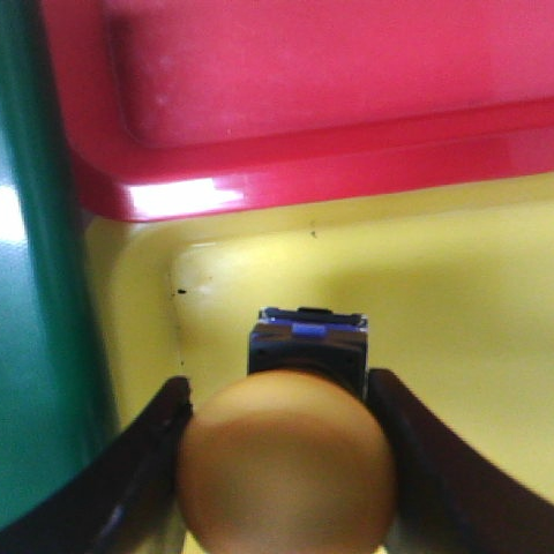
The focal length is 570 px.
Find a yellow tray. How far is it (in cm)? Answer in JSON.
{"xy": [509, 347], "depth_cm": 20.5}
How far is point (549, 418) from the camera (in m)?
0.208
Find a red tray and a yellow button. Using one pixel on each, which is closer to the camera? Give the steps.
Red tray: pixel (371, 94), depth ≈ 19.2 cm
Yellow button: pixel (289, 463), depth ≈ 8.5 cm
Compare the depths: 8.5 < 19.2
Answer: yellow button
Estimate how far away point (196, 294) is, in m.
0.205
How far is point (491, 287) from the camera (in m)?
0.202
